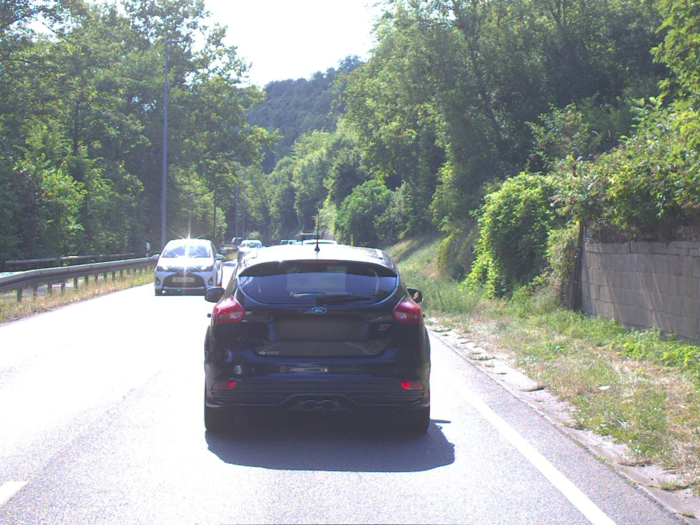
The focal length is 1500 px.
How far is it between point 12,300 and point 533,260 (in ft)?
35.8

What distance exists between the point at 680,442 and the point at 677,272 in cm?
933

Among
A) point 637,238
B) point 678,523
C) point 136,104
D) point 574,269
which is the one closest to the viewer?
point 678,523

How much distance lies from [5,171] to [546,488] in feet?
119

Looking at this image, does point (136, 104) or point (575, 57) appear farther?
point (136, 104)

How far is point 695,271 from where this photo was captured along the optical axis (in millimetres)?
19301

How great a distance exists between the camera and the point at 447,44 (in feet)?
163

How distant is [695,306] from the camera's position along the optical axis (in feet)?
63.5

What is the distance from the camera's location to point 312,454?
35.0 feet

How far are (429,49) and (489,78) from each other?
229 cm

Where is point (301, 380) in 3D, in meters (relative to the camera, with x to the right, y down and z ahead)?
(-0.35, 0.86, 10.95)

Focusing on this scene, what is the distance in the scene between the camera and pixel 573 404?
46.4 ft

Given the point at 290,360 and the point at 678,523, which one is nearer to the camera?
the point at 678,523

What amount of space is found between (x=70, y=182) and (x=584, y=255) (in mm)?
30587

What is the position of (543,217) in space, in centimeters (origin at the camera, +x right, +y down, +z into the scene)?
(407, -94, 3155)

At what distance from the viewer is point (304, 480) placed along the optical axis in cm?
956

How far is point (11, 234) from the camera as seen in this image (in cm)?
4412

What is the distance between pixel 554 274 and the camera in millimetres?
29721

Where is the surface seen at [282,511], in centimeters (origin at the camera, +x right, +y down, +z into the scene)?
(-38, 140, 845)

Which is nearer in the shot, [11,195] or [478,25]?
[11,195]

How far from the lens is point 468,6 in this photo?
161ft

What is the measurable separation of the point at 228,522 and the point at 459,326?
18.0 meters

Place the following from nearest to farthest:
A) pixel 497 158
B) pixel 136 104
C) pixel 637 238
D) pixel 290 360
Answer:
pixel 290 360 < pixel 637 238 < pixel 497 158 < pixel 136 104
